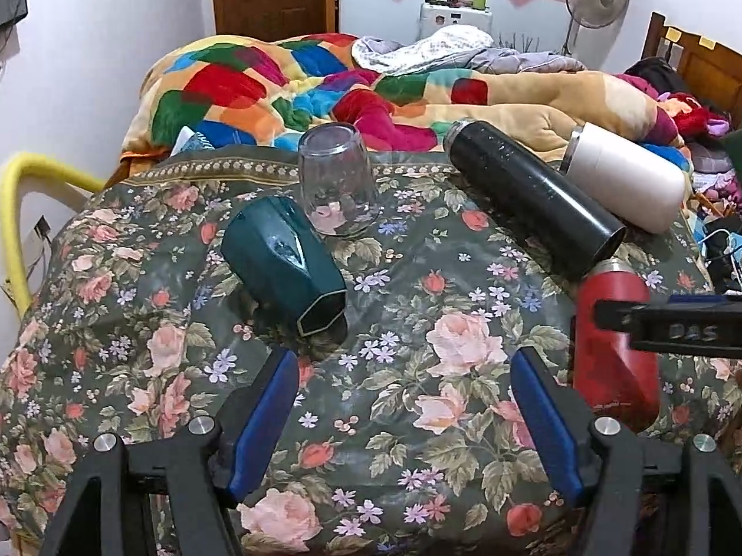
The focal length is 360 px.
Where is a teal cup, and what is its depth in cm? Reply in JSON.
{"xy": [287, 263], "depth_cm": 22.3}
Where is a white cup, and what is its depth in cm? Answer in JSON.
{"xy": [623, 175], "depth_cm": 30.9}
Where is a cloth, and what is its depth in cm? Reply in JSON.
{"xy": [434, 470], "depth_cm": 19.0}
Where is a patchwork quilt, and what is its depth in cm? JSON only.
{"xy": [299, 92], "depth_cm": 77.3}
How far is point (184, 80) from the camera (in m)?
0.58
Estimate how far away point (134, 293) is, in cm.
28.6
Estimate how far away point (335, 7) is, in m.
1.63
